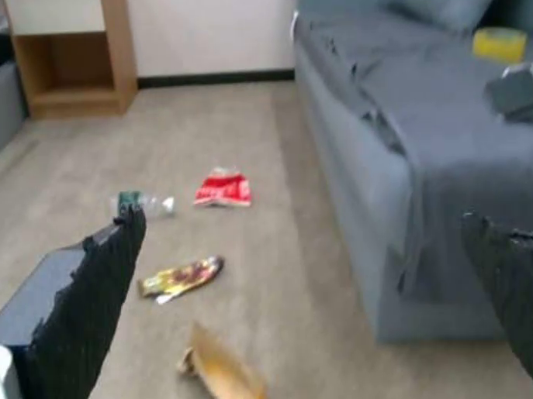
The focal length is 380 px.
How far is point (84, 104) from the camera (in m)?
1.670
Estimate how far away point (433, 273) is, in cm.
58.2
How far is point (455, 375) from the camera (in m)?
0.695
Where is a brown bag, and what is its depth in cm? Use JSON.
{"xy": [224, 386], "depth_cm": 65.1}
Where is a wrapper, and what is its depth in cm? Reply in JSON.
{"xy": [180, 279], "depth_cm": 87.7}
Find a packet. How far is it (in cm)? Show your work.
Position in the image: (224, 189)
Endpoints: (200, 186), (250, 187)
Apparent span = √((250 − 200)² + (187 − 186)²) = 50 px
Physical span ≈ 15.5 cm
Depth = focal length × physical span ÷ apparent span = 380 × 15.5 ÷ 50 = 117.8 cm
